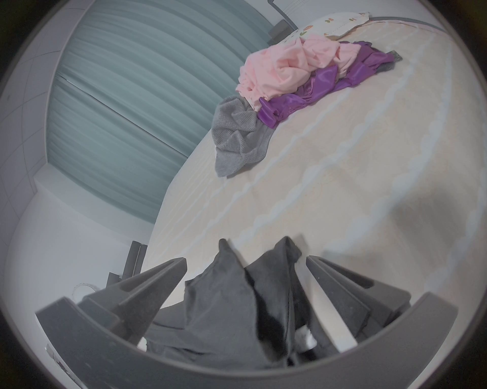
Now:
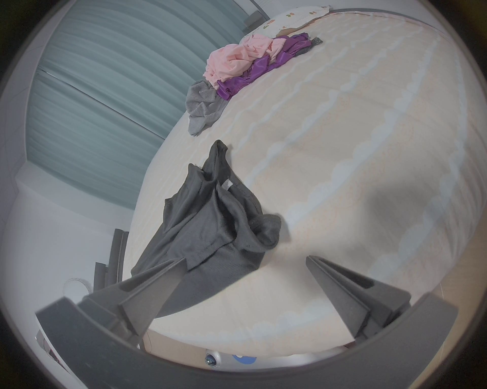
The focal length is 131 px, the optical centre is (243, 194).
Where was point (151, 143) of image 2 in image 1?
[173, 159]
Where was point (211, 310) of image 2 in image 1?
out of view
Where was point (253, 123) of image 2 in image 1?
[357, 211]
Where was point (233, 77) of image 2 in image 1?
[283, 94]
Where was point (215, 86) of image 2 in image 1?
[255, 107]
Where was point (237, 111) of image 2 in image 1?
[303, 157]
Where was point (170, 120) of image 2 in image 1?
[192, 137]
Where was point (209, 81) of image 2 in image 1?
[245, 98]
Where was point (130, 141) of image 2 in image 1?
[151, 157]
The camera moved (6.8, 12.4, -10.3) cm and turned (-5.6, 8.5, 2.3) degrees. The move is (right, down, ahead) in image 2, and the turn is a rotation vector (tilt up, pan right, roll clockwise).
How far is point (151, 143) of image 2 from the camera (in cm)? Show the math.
In image 1: (173, 159)
Lens distortion: too large to triangulate
Depth ≈ 138.1 cm
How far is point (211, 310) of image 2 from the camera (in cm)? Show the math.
In image 1: out of view, so can't triangulate
Depth ≈ 12.3 cm
